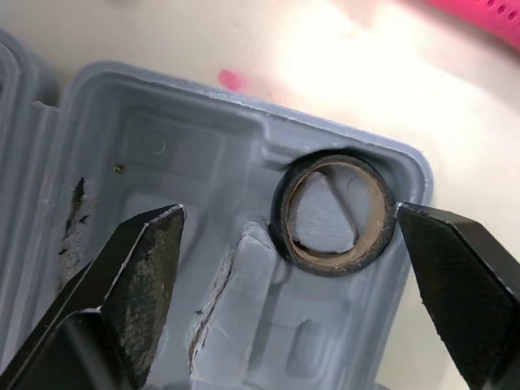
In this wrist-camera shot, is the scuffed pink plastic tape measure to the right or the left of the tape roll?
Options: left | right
right
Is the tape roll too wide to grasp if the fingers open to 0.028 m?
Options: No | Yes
Yes
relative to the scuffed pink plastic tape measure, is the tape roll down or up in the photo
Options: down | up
down
